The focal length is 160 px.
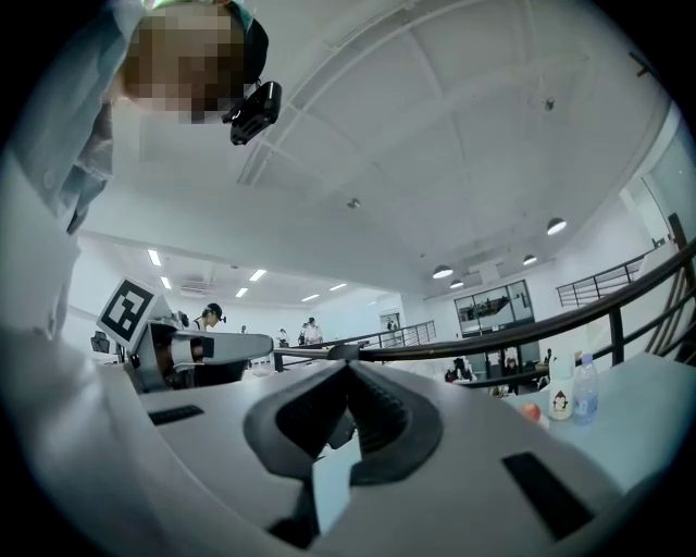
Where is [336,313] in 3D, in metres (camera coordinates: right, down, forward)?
(-0.604, 1.491, 6.659)

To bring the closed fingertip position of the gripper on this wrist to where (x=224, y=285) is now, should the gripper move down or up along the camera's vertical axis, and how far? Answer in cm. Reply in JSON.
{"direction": "down", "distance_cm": 26.3}

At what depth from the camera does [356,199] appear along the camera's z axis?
91.32 inches

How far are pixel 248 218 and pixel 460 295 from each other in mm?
7436

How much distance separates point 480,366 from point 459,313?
318.2 centimetres

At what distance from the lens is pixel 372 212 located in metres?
3.559

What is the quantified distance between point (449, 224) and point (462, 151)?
7.134 feet

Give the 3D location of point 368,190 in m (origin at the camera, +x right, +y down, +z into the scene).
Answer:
(0.332, -1.710, 2.991)

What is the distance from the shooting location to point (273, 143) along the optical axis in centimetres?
163.7

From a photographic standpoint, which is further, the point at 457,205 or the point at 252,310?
the point at 252,310

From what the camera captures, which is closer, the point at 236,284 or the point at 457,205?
the point at 457,205

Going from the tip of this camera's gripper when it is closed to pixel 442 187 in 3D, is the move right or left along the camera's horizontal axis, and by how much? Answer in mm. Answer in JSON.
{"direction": "right", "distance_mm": 1925}

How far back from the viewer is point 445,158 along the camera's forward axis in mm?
2322

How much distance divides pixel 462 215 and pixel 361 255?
2921mm

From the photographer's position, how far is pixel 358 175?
8.716 feet

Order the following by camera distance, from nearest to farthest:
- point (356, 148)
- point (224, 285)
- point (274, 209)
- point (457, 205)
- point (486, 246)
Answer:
point (356, 148) < point (274, 209) < point (457, 205) < point (486, 246) < point (224, 285)

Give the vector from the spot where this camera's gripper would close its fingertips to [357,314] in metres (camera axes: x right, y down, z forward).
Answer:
(0.241, 1.385, 6.133)

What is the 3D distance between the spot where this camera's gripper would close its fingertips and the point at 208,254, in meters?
2.490

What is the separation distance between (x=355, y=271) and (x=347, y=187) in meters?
1.749

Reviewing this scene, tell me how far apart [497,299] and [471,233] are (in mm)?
3453

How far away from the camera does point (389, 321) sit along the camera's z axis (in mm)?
5699

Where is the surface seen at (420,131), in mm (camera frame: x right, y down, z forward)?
(1051, -2236, 1889)

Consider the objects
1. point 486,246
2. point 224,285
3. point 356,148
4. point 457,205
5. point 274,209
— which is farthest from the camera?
point 224,285

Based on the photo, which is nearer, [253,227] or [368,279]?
[253,227]

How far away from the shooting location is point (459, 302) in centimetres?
629.1

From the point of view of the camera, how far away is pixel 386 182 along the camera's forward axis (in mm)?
2830

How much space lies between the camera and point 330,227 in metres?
3.324
